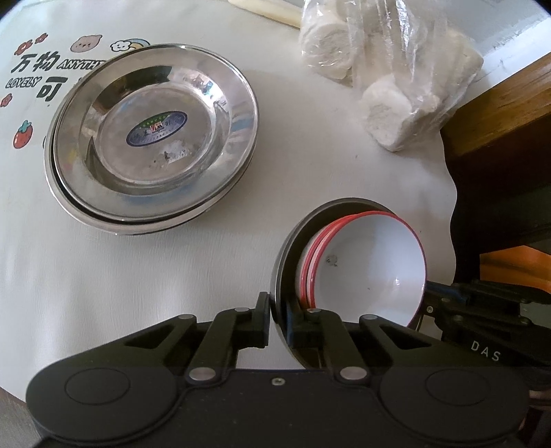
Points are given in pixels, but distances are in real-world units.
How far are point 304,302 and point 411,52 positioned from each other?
23.3 centimetres

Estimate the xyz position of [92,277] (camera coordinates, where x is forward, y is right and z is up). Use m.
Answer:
(0.148, -0.134, -0.028)

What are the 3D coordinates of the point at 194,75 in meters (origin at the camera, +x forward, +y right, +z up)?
(0.176, -0.072, 0.137)

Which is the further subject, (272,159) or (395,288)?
(272,159)

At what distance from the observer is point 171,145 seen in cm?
17.6

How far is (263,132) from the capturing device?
215 millimetres

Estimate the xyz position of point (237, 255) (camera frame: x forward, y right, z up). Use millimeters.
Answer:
(188, -31, -13)

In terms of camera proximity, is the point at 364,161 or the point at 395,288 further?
the point at 364,161

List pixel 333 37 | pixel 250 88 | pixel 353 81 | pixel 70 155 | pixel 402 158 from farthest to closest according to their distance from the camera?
1. pixel 402 158
2. pixel 353 81
3. pixel 333 37
4. pixel 250 88
5. pixel 70 155

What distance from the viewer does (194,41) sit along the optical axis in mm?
207

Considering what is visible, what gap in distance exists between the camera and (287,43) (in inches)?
9.73

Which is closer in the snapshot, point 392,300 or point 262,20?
point 392,300

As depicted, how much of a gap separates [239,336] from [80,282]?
5.47 inches

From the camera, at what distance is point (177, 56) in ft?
0.543

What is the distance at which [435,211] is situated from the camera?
0.899 feet

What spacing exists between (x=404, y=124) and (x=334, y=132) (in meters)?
0.073

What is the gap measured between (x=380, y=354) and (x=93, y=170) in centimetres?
19.9

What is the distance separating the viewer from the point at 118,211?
138 mm

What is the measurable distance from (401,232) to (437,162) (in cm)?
22.1

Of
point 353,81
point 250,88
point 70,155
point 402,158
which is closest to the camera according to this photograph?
point 70,155

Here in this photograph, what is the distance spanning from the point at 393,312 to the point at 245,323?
12.0 cm

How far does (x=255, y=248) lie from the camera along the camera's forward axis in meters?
0.194

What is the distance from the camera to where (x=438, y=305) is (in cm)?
16.1
